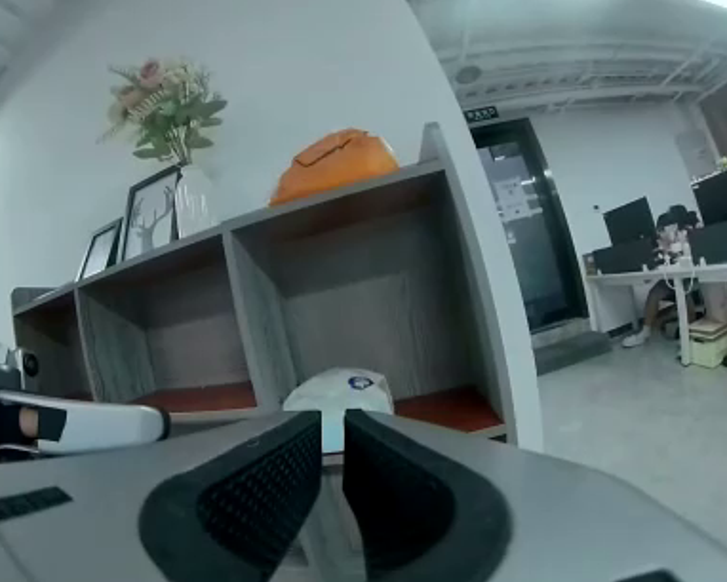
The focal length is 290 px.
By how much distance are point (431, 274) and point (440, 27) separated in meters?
2.137

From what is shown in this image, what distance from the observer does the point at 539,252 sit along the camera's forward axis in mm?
2991

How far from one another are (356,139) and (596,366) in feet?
10.399

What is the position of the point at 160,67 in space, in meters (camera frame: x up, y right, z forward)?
(0.294, -0.264, 0.262)

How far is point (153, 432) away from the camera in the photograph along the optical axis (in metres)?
0.140

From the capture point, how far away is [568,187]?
282.8 centimetres

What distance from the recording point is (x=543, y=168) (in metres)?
2.931

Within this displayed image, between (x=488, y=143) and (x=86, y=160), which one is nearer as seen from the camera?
(x=86, y=160)

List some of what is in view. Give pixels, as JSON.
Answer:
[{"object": "pack", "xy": [341, 392]}]

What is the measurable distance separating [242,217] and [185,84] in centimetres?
24.5

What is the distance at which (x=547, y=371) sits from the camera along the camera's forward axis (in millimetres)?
2608

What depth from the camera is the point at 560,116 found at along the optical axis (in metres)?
2.796

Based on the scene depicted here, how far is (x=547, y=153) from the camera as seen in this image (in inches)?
112.52

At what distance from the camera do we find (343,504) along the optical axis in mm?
382

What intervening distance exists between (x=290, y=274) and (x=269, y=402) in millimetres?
195

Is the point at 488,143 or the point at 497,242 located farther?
the point at 488,143

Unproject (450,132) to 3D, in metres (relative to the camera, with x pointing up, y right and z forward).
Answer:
(0.245, 0.138, 0.403)
